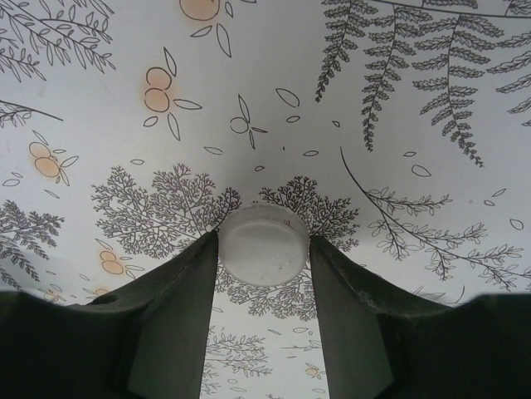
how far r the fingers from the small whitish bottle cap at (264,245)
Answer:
1.1 centimeters
